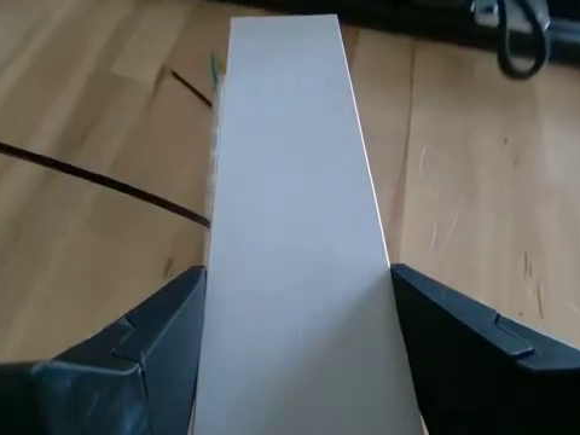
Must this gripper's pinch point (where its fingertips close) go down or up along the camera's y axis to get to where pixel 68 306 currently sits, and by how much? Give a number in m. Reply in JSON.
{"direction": "down", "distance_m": 0.026}

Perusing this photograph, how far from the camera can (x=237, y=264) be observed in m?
0.098

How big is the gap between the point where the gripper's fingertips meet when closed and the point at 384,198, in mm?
140

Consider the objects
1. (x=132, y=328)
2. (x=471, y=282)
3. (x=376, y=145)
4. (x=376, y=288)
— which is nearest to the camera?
(x=132, y=328)

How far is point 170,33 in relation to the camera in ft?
0.946

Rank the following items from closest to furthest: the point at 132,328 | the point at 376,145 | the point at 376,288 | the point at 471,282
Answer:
the point at 132,328, the point at 376,288, the point at 471,282, the point at 376,145

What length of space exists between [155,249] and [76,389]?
17.7 centimetres

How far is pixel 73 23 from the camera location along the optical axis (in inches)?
11.28

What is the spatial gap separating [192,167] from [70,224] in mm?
76

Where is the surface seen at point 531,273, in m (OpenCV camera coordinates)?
(0.132, 0.031, 0.221)

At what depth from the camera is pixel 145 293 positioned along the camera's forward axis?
0.197 metres

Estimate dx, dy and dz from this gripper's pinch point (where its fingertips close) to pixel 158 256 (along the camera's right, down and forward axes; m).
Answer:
(-0.075, 0.002, 0.097)

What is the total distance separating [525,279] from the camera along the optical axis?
21.9cm

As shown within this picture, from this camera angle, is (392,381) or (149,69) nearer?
(392,381)

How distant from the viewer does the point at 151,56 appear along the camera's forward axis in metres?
0.276

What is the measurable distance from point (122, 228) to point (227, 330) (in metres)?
0.148

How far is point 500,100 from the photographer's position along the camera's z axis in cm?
28.1

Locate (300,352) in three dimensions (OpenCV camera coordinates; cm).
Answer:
(0.2, 3.0, 8.6)

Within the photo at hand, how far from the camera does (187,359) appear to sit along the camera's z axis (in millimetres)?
78

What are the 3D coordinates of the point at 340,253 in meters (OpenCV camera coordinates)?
(0.013, 0.009, 0.100)

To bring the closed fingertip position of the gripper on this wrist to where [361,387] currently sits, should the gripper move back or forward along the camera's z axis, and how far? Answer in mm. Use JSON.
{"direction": "back", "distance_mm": 27}

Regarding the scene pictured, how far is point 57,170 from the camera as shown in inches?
8.94

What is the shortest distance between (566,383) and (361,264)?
2.01 inches

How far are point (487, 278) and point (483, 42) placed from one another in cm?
18.9

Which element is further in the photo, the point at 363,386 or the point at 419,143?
the point at 419,143

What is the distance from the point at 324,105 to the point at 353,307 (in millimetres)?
71
